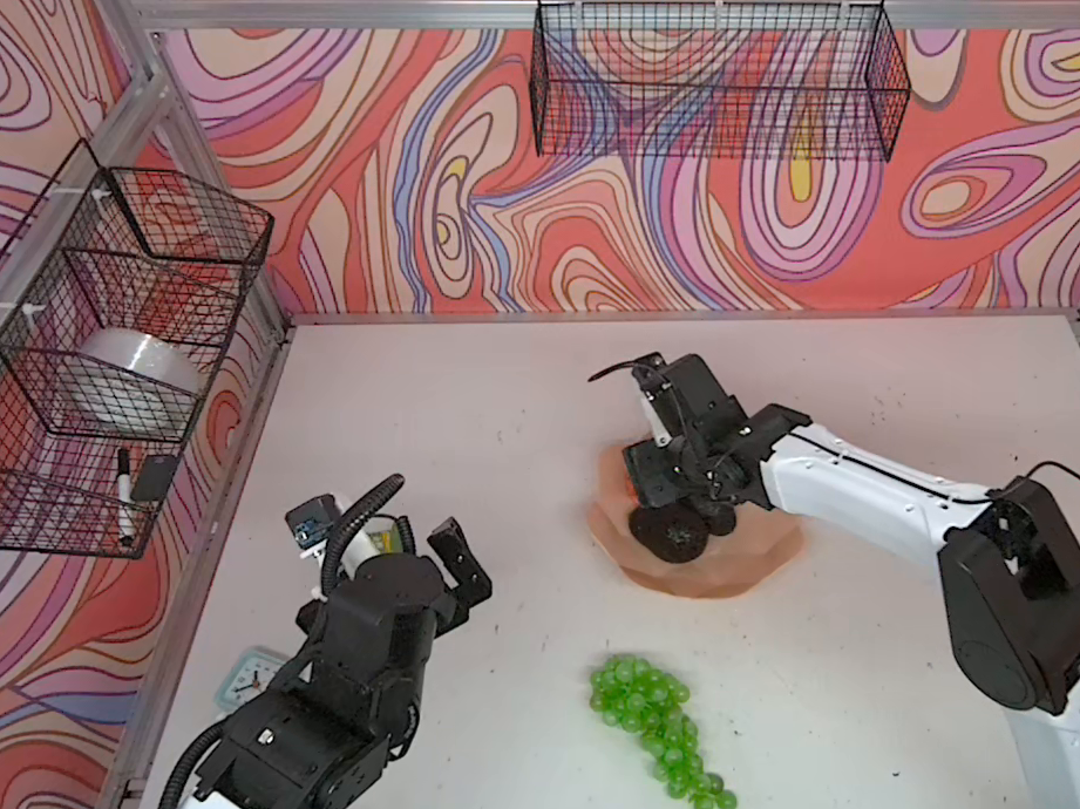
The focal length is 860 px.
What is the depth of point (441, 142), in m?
1.067
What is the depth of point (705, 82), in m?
1.013
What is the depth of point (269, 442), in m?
1.105
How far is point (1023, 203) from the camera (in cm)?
115.4
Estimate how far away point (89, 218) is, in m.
0.811
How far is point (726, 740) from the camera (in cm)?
86.0
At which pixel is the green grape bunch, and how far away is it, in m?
(632, 694), 0.835 m
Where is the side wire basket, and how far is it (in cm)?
(66, 396), 72.5 cm
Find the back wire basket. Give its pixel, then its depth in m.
(769, 60), 1.000 m
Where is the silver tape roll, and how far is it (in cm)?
(115, 379), 70.8 cm
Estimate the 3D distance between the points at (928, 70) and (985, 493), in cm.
62.8
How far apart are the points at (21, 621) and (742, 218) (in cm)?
91.0
